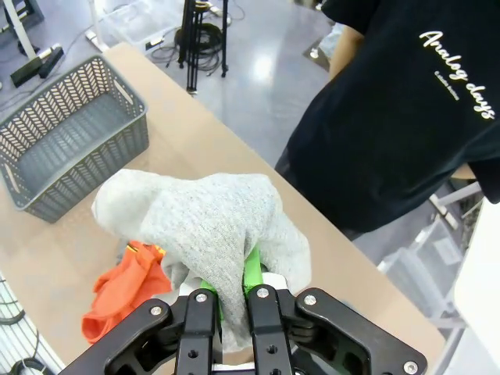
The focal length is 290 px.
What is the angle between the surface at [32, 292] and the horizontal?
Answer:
Approx. 0 deg.
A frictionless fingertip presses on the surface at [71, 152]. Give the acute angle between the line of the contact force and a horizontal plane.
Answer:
Approx. 89 deg.
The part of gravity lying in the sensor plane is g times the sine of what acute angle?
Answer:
Approx. 24 deg.
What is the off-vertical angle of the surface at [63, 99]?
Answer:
Approx. 1 deg.
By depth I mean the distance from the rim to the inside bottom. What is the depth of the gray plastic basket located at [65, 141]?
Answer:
Approx. 0.123 meters.
